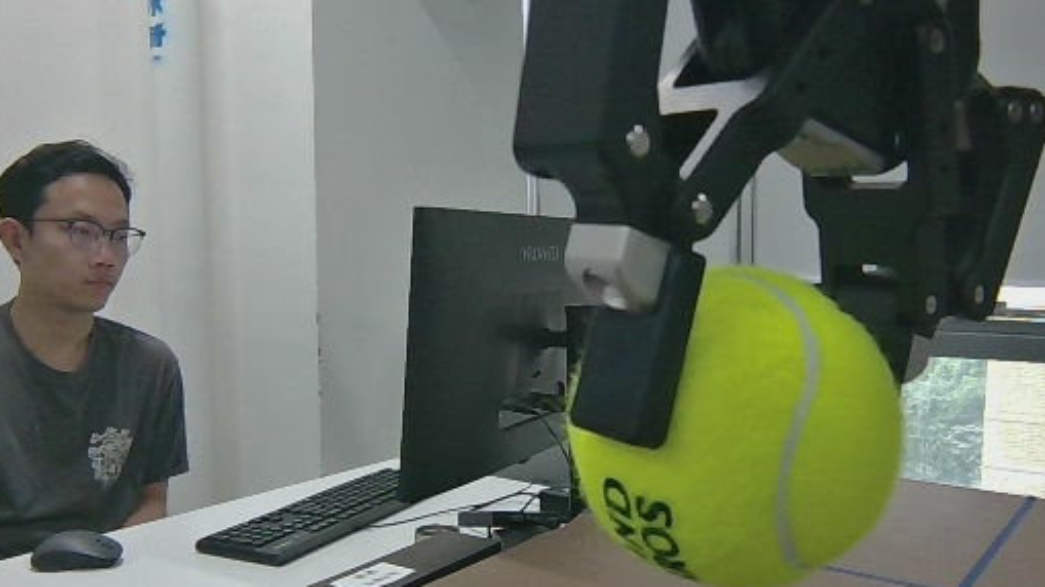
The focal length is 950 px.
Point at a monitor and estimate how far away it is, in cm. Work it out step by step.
Position in the image: (495, 323)
Endpoints: (489, 473), (503, 215)
Size in pixels = √((503 - 489)² + (473 - 215)²) = 258 px
Real size ≈ 31.2 cm
Depth = focal length · real size / size in pixels = 950 · 31.2 / 258 = 114.9 cm
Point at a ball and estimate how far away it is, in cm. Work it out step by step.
Position in the image: (775, 468)
Endpoints: (644, 557), (858, 324)
Size in pixels = √((858 - 644)² + (557 - 324)²) = 316 px
Real size ≈ 6.3 cm
Depth = focal length · real size / size in pixels = 950 · 6.3 / 316 = 18.9 cm
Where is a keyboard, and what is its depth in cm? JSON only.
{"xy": [298, 528], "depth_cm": 129.0}
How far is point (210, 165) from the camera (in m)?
2.373
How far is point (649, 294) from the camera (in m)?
0.174
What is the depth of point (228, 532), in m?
1.271
